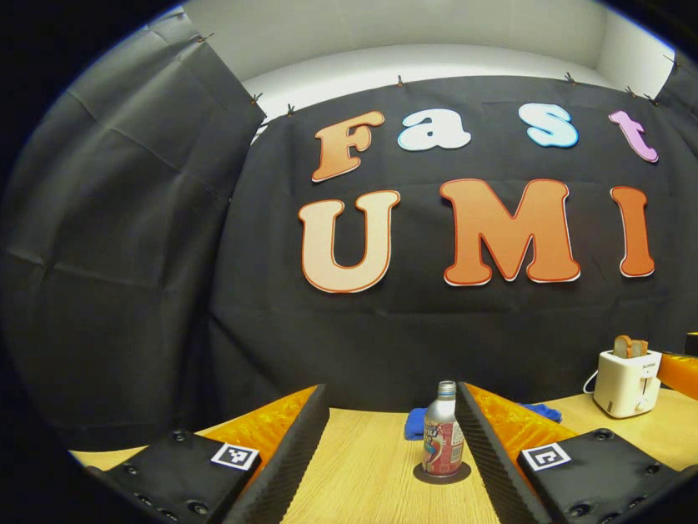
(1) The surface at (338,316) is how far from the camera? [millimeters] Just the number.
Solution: 692
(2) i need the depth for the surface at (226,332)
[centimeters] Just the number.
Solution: 78.0
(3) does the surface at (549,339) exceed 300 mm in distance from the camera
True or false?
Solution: True.
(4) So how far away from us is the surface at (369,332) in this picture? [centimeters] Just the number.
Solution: 65.3
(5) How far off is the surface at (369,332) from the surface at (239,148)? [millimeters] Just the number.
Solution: 1115
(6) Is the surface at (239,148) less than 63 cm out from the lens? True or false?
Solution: False.
